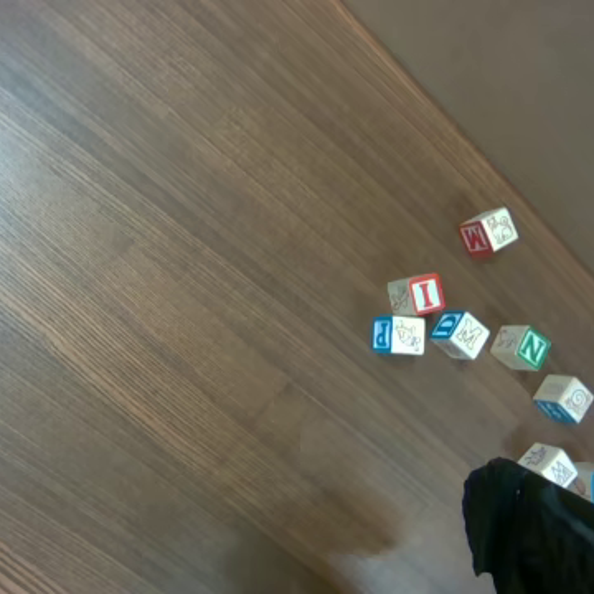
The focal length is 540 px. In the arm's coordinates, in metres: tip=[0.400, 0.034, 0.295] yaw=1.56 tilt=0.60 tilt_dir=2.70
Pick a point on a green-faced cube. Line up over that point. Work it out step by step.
Green-faced cube: at (520, 348)
Where the gripper would land: (104, 377)
Gap right in the image ≈ 0.350 m
Gap up in the image ≈ 0.023 m
Image right, in the arm's axes = (cos(yaw), sin(yaw)) = (cos(1.56), sin(1.56)) = (0.011, 1.000)
Image up, in the arm's axes = (-sin(yaw), cos(yaw)) = (-1.000, 0.011)
Move = gap right × image right + gap up × image up = 0.350 × (0.011, 1.000) + 0.023 × (-1.000, 0.011) = (-0.019, 0.350) m
Goal = tip + move = (0.400, 0.034) + (-0.019, 0.350) = (0.381, 0.384) m
Length of the move = √((-0.019)² + 0.350²) = 0.351 m
Lined up already (within 0.02 m)? 0.351 ≥ 0.02, so no
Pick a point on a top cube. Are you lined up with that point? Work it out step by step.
Top cube: at (487, 231)
Where the gripper would land: (104, 377)
Gap right in the image ≈ 0.317 m
Gap up in the image ≈ 0.122 m
Image right, in the arm's axes = (cos(yaw), sin(yaw)) = (cos(1.56), sin(1.56)) = (0.011, 1.000)
Image up, in the arm's axes = (-sin(yaw), cos(yaw)) = (-1.000, 0.011)
Move = gap right × image right + gap up × image up = 0.317 × (0.011, 1.000) + 0.122 × (-1.000, 0.011) = (-0.119, 0.318) m
Goal = tip + move = (0.400, 0.034) + (-0.119, 0.318) = (0.281, 0.352) m
Length of the move = √((-0.119)² + 0.318²) = 0.340 m
Lined up (within 0.02 m)? 0.340 ≥ 0.02, so no
